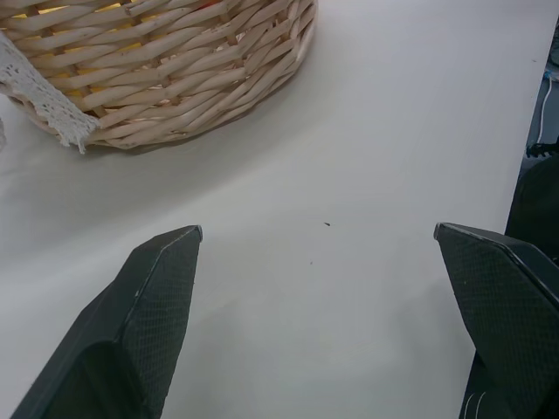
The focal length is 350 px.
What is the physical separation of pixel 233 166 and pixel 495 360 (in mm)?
133

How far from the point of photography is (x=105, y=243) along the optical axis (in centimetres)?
15.6

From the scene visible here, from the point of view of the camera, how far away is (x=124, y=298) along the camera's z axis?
6.3 centimetres

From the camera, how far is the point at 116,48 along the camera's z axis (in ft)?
0.46

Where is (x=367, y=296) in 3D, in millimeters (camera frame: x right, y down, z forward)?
(31, 29, 120)

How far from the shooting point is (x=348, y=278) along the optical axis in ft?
0.41

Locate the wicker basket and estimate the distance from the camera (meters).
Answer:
(175, 78), 0.154 meters

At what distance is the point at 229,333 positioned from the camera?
117 millimetres

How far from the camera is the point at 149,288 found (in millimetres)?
66

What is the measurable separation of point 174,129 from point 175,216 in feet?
0.15

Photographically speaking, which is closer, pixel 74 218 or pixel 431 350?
pixel 431 350

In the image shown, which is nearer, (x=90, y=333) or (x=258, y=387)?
(x=90, y=333)

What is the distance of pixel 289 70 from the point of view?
18.4cm

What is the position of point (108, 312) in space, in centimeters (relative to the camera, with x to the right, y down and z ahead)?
(-3.0, 1.8, 6.1)

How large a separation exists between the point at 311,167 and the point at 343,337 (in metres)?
0.08

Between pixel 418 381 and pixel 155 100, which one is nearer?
pixel 418 381

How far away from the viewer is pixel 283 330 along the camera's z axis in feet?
0.39
